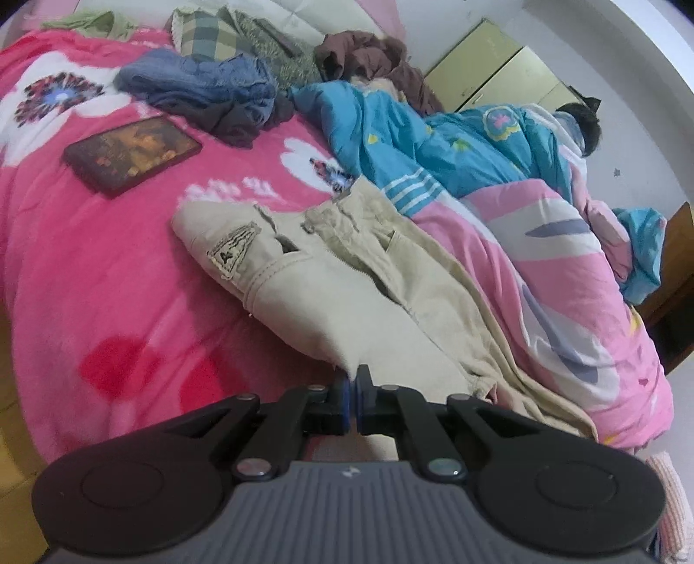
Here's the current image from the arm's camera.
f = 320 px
Which sits in front relative to the camera, the pink quilt @ x=541, y=277 or the pink bedspread @ x=87, y=269?
=> The pink bedspread.
Estimate the camera's range to the spot at x=101, y=319.
=> 15.6 cm.
what is distance of the spot at x=472, y=241 to the camera
=> 56.2 cm.
Of the spot at x=136, y=336 and the spot at x=601, y=332, which is a longer way from the camera?
=> The spot at x=601, y=332.
Range to the spot at x=209, y=85?
=> 33.9 cm.
the depth at the spot at x=560, y=368?
=> 51.0 cm.
Estimate the distance between the camera and the spot at x=608, y=333.
=> 48.2 cm.
